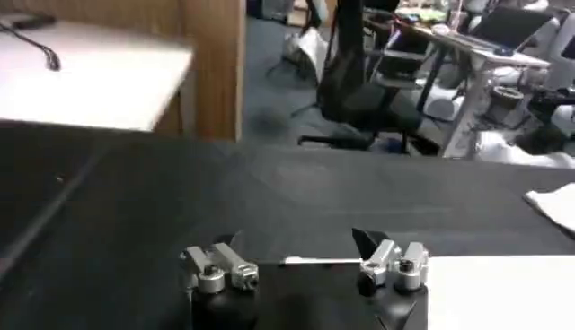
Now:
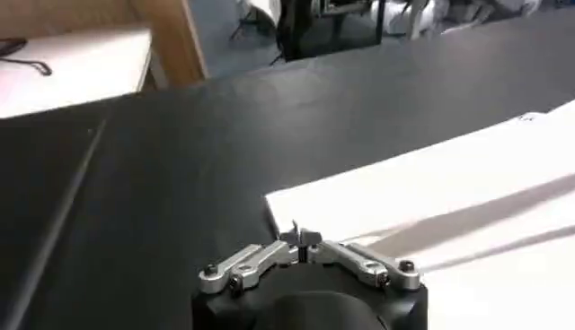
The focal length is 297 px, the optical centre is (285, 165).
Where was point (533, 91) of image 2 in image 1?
out of view
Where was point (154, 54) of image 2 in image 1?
[188, 77]
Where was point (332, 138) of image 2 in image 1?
out of view
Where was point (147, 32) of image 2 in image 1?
[190, 52]
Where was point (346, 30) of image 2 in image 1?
[395, 105]
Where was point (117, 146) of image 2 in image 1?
[83, 225]
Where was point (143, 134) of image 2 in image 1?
[131, 214]
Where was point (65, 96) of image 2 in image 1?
[59, 105]
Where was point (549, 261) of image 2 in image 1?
out of view
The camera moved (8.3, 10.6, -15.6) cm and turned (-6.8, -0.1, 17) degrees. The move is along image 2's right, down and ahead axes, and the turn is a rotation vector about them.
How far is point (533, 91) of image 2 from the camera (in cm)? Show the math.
Same point in image 1: out of view, so can't triangulate
Depth ≈ 44.2 cm
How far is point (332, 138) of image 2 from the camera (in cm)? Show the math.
Same point in image 1: out of view, so can't triangulate
Depth ≈ 40.6 cm
